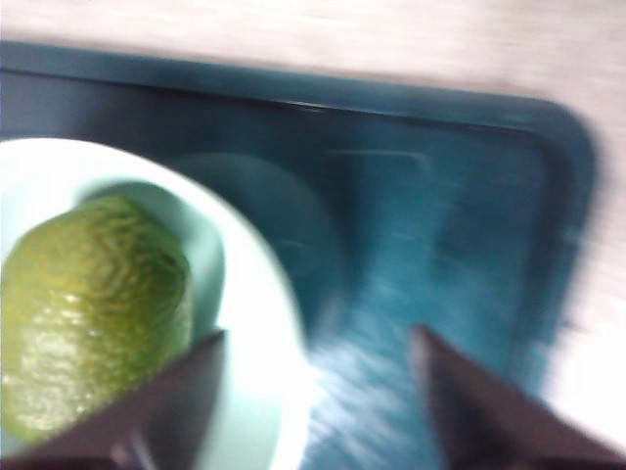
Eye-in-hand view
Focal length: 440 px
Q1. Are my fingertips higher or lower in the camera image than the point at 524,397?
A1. higher

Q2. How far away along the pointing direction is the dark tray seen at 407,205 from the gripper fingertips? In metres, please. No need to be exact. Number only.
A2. 0.04

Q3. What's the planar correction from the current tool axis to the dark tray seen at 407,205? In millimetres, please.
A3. 28 to the right; 28 up

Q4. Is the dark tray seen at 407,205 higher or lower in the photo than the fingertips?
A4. higher

